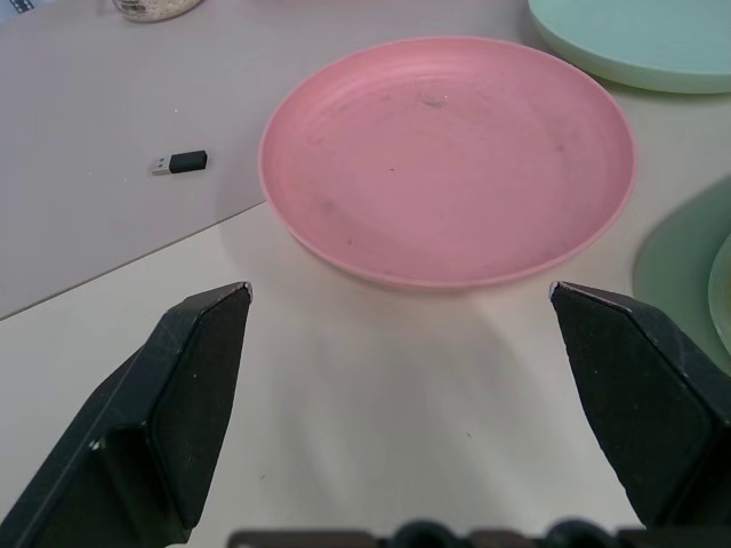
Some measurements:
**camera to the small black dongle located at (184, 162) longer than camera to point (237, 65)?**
No

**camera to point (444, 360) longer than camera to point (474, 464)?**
Yes

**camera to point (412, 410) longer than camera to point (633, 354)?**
Yes

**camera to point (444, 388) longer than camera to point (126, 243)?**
No

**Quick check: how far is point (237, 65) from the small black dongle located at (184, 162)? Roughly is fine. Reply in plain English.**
Going straight from point (237, 65) to the small black dongle located at (184, 162) covers 12 centimeters.

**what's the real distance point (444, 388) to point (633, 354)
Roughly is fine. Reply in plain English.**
distance from point (444, 388) to point (633, 354) is roughly 12 centimeters

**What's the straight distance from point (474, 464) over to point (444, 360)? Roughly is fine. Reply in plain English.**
The Euclidean distance from point (474, 464) to point (444, 360) measures 4 centimeters.

